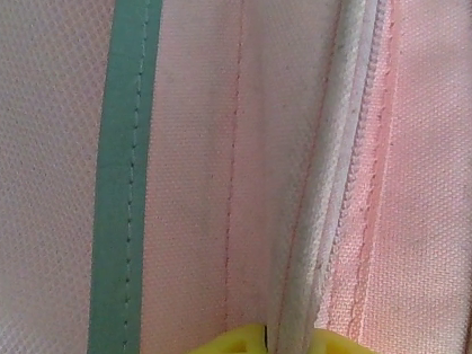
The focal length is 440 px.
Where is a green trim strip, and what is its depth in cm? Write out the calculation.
Pixel: (113, 347)
Edge pixels: (97, 170), (146, 173)
Span in the image = √((146 − 97)² + (173 − 170)²) = 49 px
Actual span ≈ 1.1 cm
Distance = focal length × actual span / span in the image = 440 × 1.1 / 49 = 9.9 cm
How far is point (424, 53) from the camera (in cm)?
10.3
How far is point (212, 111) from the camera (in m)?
0.102
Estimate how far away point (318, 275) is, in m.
0.081
